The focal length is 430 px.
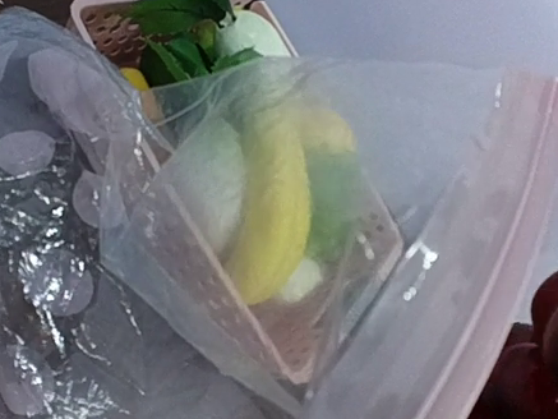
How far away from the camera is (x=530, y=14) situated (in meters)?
0.421

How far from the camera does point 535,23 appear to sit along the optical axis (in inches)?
16.67

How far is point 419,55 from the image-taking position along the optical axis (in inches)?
20.42

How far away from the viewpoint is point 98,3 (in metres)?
0.246

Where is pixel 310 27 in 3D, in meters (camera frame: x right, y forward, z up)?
(0.043, 0.569, 0.257)

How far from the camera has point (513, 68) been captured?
46.4cm

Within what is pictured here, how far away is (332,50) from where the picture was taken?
57.2cm

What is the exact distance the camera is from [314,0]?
0.547 meters

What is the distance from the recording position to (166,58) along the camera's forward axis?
289 millimetres

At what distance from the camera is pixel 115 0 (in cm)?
25.6
